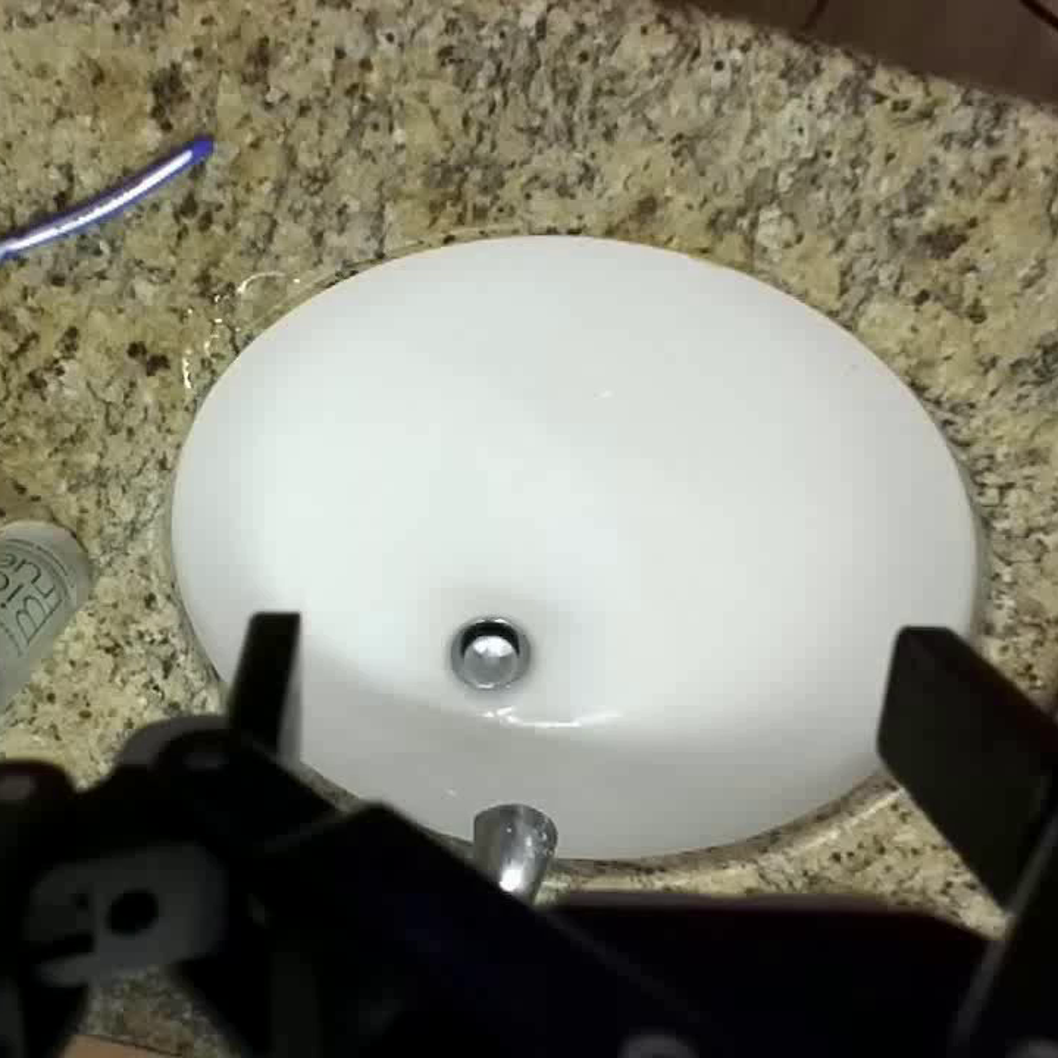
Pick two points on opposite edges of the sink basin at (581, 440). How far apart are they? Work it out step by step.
Actual size ~ 40.4 cm
Edges: (176, 466), (977, 626)
Size in pixels = sqrt((977 - 176)**2 + (626 - 466)**2) = 817 px
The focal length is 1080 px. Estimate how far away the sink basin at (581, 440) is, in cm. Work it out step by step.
Depth = focal length * actual size / size in pixels = 1080 * 40.4 / 817 = 53.4 cm
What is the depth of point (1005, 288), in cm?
47.0
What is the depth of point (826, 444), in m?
0.508
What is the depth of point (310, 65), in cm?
46.3
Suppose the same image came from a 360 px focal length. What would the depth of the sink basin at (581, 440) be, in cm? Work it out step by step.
Depth = focal length * actual size / size in pixels = 360 * 40.4 / 817 = 17.8 cm
